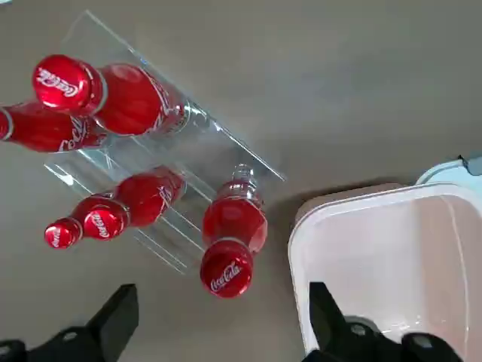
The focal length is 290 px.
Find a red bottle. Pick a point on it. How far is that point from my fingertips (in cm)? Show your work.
Where the fingertips would meet: pixel (225, 284), depth ≈ 15.6 cm
Red bottle: pixel (123, 96), depth ≈ 18.0 cm
Ahead = object depth - fingertip depth = 18.0 - 15.6 = 2.4 cm
Right of the fingertips ≈ -6.5 cm
Down from the fingertips ≈ -10.8 cm
Distance = sqrt(ahead^2 + right^2 + down^2) = sqrt(2.4^2 + (-6.5)^2 + (-10.8)^2) = 12.8 cm
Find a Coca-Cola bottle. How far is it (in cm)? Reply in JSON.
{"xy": [143, 196], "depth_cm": 26.8}
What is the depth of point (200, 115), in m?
0.461
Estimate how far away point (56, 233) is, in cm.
28.1
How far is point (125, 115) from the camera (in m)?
0.191
